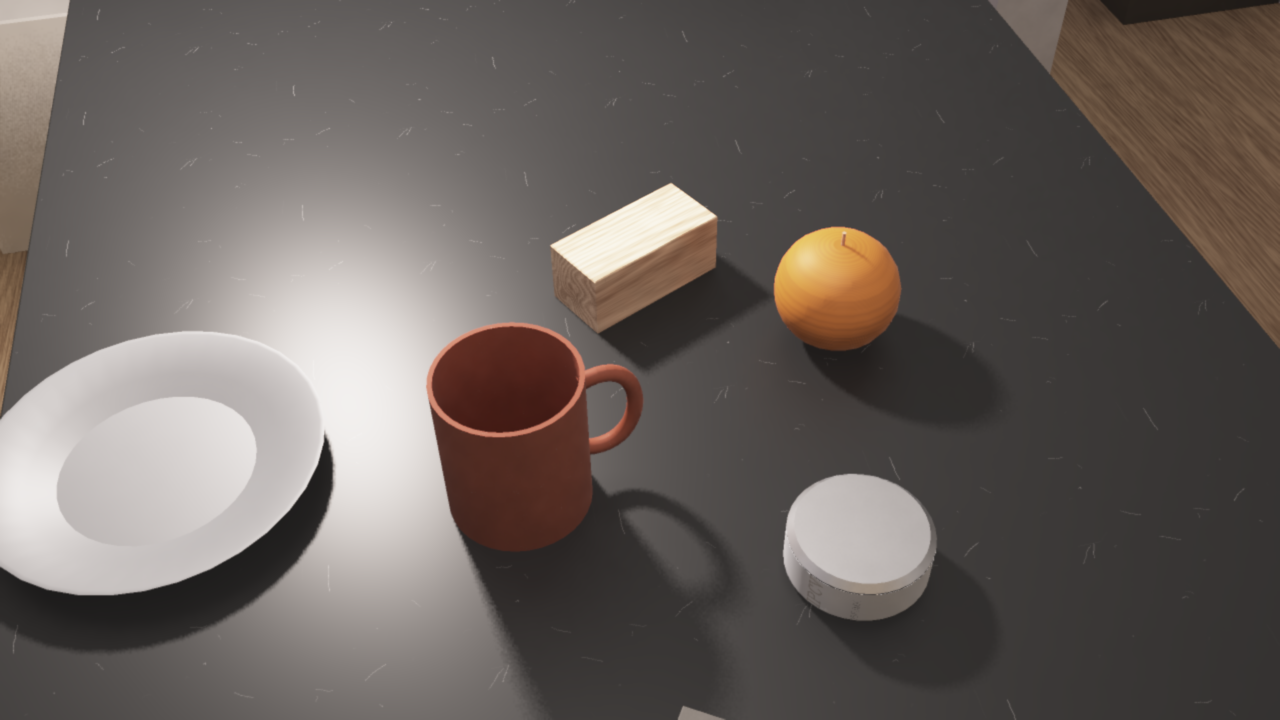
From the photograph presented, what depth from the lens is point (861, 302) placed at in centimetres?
82.0

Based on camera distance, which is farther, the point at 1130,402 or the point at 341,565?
the point at 1130,402

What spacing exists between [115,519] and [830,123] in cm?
63.1

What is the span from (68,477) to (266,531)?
15.1 cm

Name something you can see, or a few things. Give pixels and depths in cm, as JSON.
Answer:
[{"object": "block", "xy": [634, 257], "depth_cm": 87.1}, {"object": "can", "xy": [859, 547], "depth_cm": 71.3}]

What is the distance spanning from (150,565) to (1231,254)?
214.2 centimetres

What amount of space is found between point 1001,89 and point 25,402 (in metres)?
0.802

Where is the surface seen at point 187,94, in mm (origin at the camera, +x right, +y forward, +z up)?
(-394, 1107, 231)

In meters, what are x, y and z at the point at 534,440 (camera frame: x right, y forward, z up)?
(-0.057, 0.693, -0.044)

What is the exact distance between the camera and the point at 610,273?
2.821 ft

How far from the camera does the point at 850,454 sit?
807mm

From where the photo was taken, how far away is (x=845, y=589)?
0.698 m

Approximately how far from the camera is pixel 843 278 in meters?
0.819

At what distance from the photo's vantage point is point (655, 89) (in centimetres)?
110.1

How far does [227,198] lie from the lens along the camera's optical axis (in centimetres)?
100.2

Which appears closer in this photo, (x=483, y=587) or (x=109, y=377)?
(x=483, y=587)

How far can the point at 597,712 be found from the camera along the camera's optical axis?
683 millimetres

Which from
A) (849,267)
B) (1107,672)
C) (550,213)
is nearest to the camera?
(1107,672)
